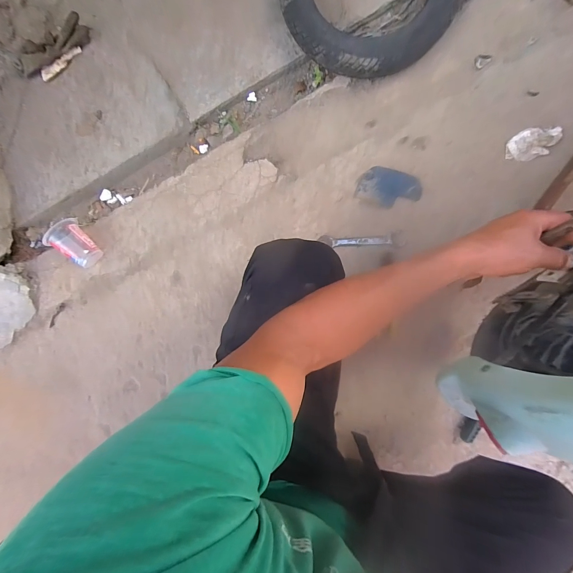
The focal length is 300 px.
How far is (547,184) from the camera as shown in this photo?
2.096 ft

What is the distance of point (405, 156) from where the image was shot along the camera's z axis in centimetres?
66.6

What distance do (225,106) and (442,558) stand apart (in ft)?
3.17

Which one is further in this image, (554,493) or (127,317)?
(127,317)

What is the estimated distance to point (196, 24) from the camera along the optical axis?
673 millimetres

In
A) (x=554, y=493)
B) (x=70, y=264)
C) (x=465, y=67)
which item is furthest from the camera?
(x=70, y=264)

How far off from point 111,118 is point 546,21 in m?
0.96

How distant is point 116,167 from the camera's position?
28.13 inches

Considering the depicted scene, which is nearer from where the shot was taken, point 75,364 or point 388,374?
point 388,374

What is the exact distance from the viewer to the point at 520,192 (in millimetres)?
652

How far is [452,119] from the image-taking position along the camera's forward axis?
647mm

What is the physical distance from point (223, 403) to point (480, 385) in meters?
0.34

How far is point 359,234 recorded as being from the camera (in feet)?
2.28

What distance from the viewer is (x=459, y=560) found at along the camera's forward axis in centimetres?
46.0

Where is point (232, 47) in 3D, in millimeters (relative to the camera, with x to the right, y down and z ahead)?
(-120, -533, 667)

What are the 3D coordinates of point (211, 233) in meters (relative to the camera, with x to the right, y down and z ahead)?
(-0.181, -0.128, 0.722)

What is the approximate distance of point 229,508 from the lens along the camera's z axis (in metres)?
0.16

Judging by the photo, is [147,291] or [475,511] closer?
[475,511]

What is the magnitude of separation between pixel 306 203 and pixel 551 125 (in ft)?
1.75

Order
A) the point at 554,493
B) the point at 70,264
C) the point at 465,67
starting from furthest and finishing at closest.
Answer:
the point at 70,264
the point at 465,67
the point at 554,493

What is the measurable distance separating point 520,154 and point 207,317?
0.79m

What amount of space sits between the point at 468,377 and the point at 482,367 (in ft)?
0.08

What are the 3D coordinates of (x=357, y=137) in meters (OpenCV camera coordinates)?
(0.161, -0.336, 0.675)
